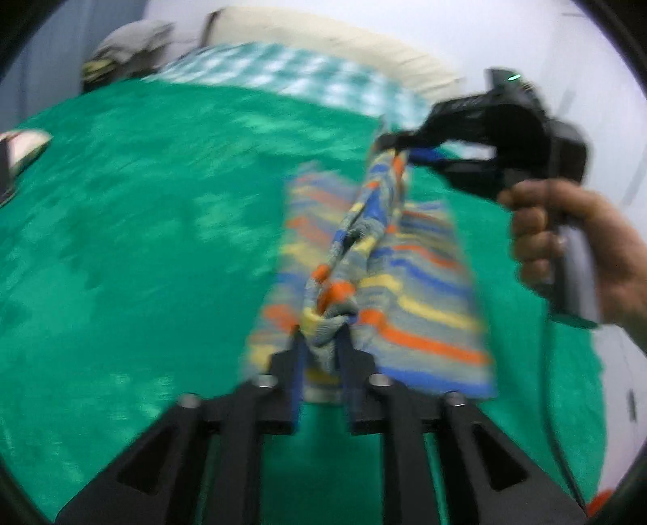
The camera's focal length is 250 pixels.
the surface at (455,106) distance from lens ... 17 cm
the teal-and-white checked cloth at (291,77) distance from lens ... 91 cm
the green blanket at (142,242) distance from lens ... 16 cm
